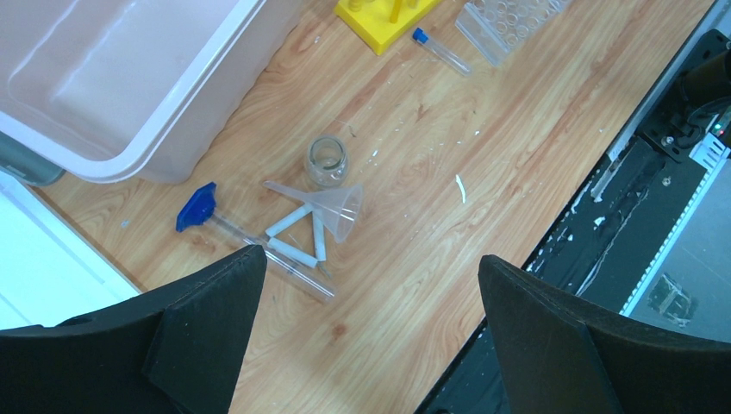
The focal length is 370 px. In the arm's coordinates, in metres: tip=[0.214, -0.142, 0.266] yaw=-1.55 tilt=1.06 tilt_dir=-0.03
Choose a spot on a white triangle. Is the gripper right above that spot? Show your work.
White triangle: pixel (296, 242)
Going straight down, the gripper lands at: (349, 272)
Error right in the image ≈ -0.056 m
Error up in the image ≈ 0.029 m
Image right, in the arm's axes = (cos(yaw), sin(yaw)) = (cos(-1.55), sin(-1.55)) = (0.021, -1.000)
Image up, in the arm's axes = (-sin(yaw), cos(yaw)) = (1.000, 0.021)
Move = error right · image right + error up · image up = -0.056 · (0.021, -1.000) + 0.029 · (1.000, 0.021) = (0.028, 0.057) m
Target = tip + move = (0.214, -0.142) + (0.028, 0.057) = (0.242, -0.085) m
Length of the move = √(0.028² + 0.057²) = 0.064 m
Lined up (within 0.02 m)? 0.064 ≥ 0.02, so no
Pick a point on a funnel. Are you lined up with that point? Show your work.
Funnel: pixel (336, 208)
Going straight down, the gripper lands at: (349, 272)
Error right in the image ≈ -0.016 m
Error up in the image ≈ 0.064 m
Image right, in the arm's axes = (cos(yaw), sin(yaw)) = (cos(-1.55), sin(-1.55)) = (0.021, -1.000)
Image up, in the arm's axes = (-sin(yaw), cos(yaw)) = (1.000, 0.021)
Move = error right · image right + error up · image up = -0.016 · (0.021, -1.000) + 0.064 · (1.000, 0.021) = (0.064, 0.017) m
Target = tip + move = (0.214, -0.142) + (0.064, 0.017) = (0.278, -0.125) m
Length of the move = √(0.064² + 0.017²) = 0.066 m
Lined up (within 0.02 m)? 0.066 ≥ 0.02, so no
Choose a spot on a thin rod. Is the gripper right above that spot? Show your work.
Thin rod: pixel (236, 231)
Going straight down, the gripper lands at: (349, 272)
Error right in the image ≈ -0.119 m
Error up in the image ≈ 0.038 m
Image right, in the arm's axes = (cos(yaw), sin(yaw)) = (cos(-1.55), sin(-1.55)) = (0.021, -1.000)
Image up, in the arm's axes = (-sin(yaw), cos(yaw)) = (1.000, 0.021)
Move = error right · image right + error up · image up = -0.119 · (0.021, -1.000) + 0.038 · (1.000, 0.021) = (0.036, 0.120) m
Target = tip + move = (0.214, -0.142) + (0.036, 0.120) = (0.250, -0.022) m
Length of the move = √(0.036² + 0.120²) = 0.125 m
Lined up (within 0.02 m)? 0.125 ≥ 0.02, so no
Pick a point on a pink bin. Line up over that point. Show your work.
Pink bin: pixel (130, 70)
Going straight down, the gripper lands at: (349, 272)
Error right in the image ≈ -0.244 m
Error up in the image ≈ 0.209 m
Image right, in the arm's axes = (cos(yaw), sin(yaw)) = (cos(-1.55), sin(-1.55)) = (0.021, -1.000)
Image up, in the arm's axes = (-sin(yaw), cos(yaw)) = (1.000, 0.021)
Move = error right · image right + error up · image up = -0.244 · (0.021, -1.000) + 0.209 · (1.000, 0.021) = (0.204, 0.248) m
Target = tip + move = (0.214, -0.142) + (0.204, 0.248) = (0.418, 0.106) m
Length of the move = √(0.204² + 0.248²) = 0.321 m
Lined up before the move (within 0.02 m)? 0.321 ≥ 0.02, so no
